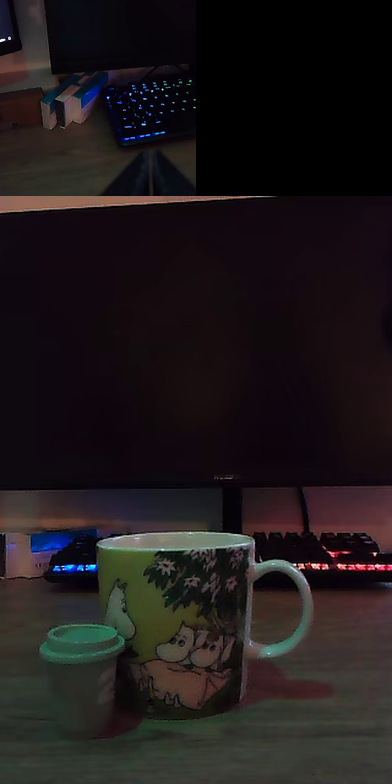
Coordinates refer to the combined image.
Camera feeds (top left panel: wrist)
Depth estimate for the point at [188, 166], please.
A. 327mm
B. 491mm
B. 491mm
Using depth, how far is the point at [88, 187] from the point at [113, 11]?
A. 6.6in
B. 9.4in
B. 9.4in
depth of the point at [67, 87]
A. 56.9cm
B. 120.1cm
A. 56.9cm
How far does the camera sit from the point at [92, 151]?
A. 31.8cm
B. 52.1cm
B. 52.1cm
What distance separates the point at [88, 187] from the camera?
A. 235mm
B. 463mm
B. 463mm
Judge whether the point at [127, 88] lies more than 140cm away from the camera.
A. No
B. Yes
A. No
